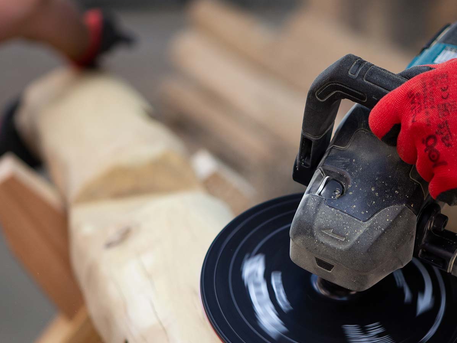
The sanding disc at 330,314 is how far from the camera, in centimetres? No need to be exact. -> Depth: 69 cm.
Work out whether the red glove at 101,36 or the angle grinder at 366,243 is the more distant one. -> The red glove is deeper.
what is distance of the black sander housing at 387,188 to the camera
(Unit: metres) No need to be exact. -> It's roughly 0.63 m from the lens.
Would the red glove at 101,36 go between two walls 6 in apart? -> Yes.
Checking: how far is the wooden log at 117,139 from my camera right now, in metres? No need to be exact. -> The depth is 1.01 m.
